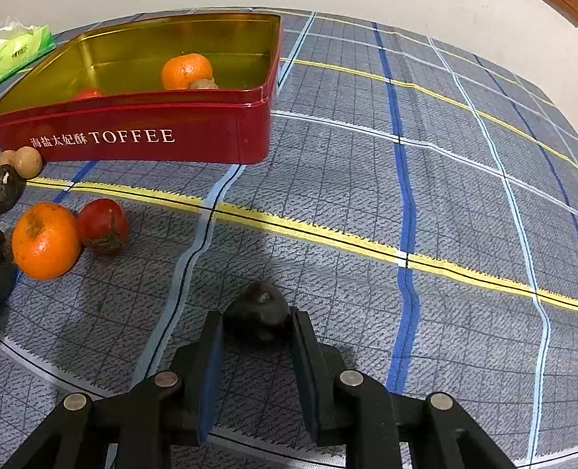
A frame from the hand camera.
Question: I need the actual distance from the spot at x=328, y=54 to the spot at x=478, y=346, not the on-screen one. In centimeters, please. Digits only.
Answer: 31.9

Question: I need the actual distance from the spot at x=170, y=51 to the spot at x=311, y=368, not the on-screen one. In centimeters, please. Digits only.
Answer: 33.1

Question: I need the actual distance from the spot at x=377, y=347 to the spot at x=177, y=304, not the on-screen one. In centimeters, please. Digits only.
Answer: 9.2

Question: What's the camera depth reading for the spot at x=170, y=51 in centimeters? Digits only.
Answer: 27.0

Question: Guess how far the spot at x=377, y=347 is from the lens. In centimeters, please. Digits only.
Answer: 12.6

